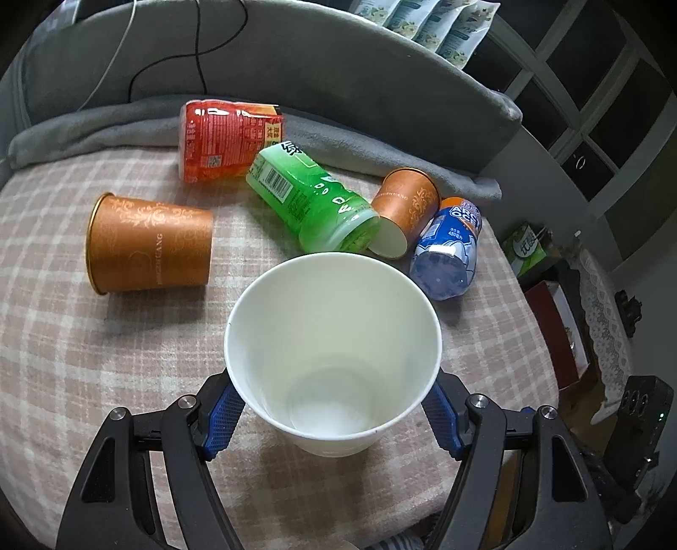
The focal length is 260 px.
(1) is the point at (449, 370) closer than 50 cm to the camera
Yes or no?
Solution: yes
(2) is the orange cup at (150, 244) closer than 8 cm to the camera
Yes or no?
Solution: no
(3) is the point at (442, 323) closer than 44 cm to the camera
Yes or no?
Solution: yes
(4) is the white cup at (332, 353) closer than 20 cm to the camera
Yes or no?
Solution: yes
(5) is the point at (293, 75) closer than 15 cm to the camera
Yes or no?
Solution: no
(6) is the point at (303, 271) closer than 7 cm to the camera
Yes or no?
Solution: no
